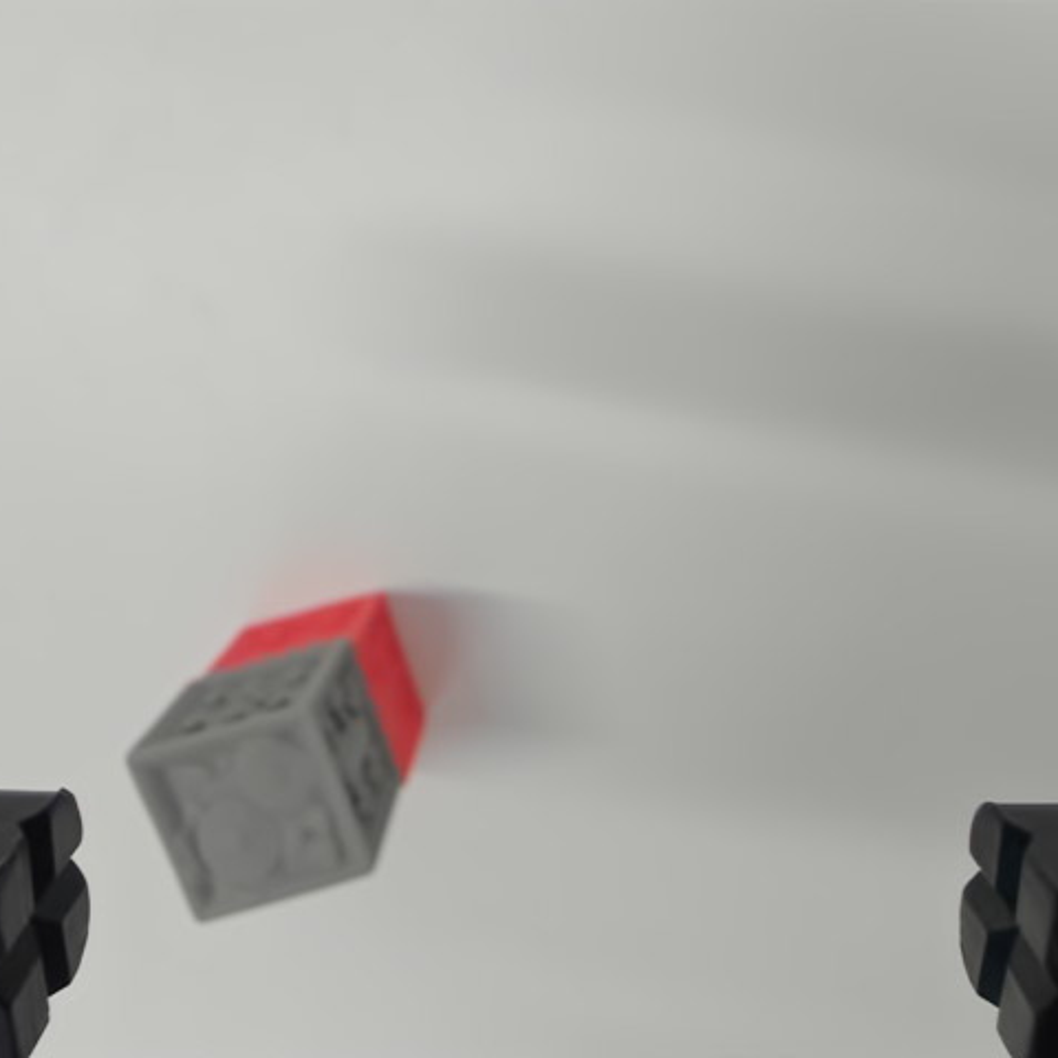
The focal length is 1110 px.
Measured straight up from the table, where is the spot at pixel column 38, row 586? 0.0cm
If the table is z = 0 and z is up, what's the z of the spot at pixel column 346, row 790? 10.5cm
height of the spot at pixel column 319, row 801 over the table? 10.7cm
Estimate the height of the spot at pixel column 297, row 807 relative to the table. 10.7cm
